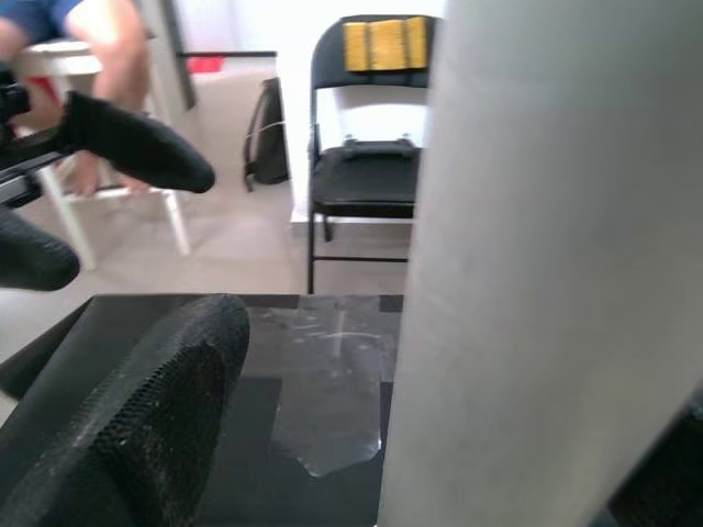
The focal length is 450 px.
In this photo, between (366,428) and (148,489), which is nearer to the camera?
(148,489)

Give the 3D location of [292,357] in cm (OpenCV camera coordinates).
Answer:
(-4.2, 6.4, 30.0)

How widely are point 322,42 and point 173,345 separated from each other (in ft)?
3.542

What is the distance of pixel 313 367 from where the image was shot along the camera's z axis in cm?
29.4

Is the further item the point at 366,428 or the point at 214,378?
the point at 366,428

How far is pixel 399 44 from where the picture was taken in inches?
38.86

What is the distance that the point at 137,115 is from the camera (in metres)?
0.201

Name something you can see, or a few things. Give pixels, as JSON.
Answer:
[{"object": "leg", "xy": [549, 253]}, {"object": "folding chair", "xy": [365, 184]}, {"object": "seated person", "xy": [66, 33]}]

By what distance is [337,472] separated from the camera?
23.3 centimetres

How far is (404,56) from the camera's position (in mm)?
998

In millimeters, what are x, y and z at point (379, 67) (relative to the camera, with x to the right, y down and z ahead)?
(56, -456, 1024)

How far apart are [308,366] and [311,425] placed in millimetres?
45

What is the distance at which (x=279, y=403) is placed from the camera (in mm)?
270

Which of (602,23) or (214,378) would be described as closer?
(602,23)

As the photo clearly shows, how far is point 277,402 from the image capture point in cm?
27.0

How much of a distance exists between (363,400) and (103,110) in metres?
0.208

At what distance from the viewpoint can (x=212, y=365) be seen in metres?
0.075

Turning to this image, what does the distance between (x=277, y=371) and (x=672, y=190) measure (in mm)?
267
